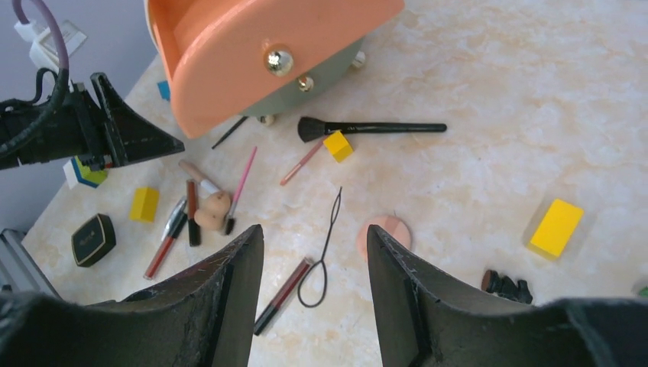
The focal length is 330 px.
Between the spot at pixel (215, 50) and the spot at pixel (391, 185), how much farther out is the latter?
=> About 6.8 inches further away.
depth check: the spot at pixel (202, 114) beyond the red gloss stick located at (283, 293)? (yes/no)
=> no
I'd like the distance from the camera to the black brush located at (367, 128).
=> I'd say 16.5 inches.
Of the spot at pixel (240, 319) and the spot at pixel (608, 160), which one is farther from the camera?
=> The spot at pixel (608, 160), it's more distant.
Is it the spot at pixel (206, 171) or the spot at pixel (493, 165) that's farther from the camera?
=> The spot at pixel (206, 171) is the more distant one.
Estimate the real-world distance between the black brush located at (367, 128) and the red gloss stick located at (283, 293).
=> It's about 8.8 inches.
